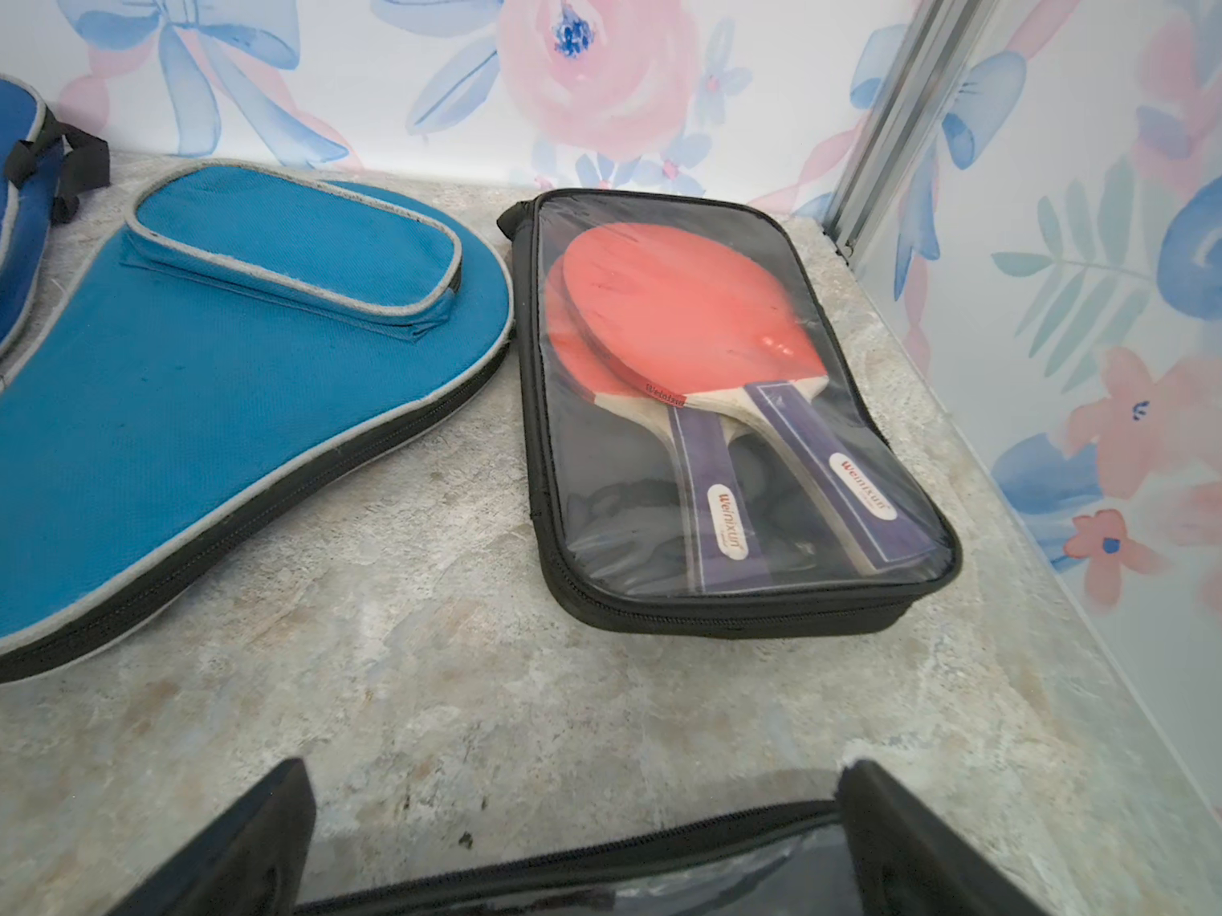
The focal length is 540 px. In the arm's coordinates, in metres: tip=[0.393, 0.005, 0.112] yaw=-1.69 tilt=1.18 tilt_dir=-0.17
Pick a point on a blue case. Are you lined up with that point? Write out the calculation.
Blue case: at (284, 323)
Where the gripper would land, going straight down: (553, 877)
Error right in the image ~ -0.140 m
Error up in the image ~ 0.190 m
Image right, in the arm's axes = (cos(yaw), sin(yaw)) = (cos(-1.69), sin(-1.69)) = (-0.119, -0.993)
Image up, in the arm's axes = (-sin(yaw), cos(yaw)) = (0.993, -0.119)
Move = error right * image right + error up * image up = -0.140 * (-0.119, -0.993) + 0.190 * (0.993, -0.119) = (0.205, 0.116) m
New position = tip + move = (0.393, 0.005) + (0.205, 0.116) = (0.598, 0.121) m
Distance to move = sqrt(0.205**2 + 0.116**2) = 0.236 m
Lined up (within 0.02 m)? 0.236 >= 0.02, so no
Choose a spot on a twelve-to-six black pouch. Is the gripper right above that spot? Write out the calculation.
Twelve-to-six black pouch: at (729, 510)
Where the gripper would land, going straight down: (553, 877)
Error right in the image ~ 0.060 m
Error up in the image ~ 0.110 m
Image right, in the arm's axes = (cos(yaw), sin(yaw)) = (cos(-1.69), sin(-1.69)) = (-0.119, -0.993)
Image up, in the arm's axes = (-sin(yaw), cos(yaw)) = (0.993, -0.119)
Move = error right * image right + error up * image up = 0.060 * (-0.119, -0.993) + 0.110 * (0.993, -0.119) = (0.102, -0.073) m
New position = tip + move = (0.393, 0.005) + (0.102, -0.073) = (0.495, -0.068) m
Distance to move = sqrt(0.102**2 + (-0.073)**2) = 0.125 m
Lined up (within 0.02 m)? 0.125 >= 0.02, so no
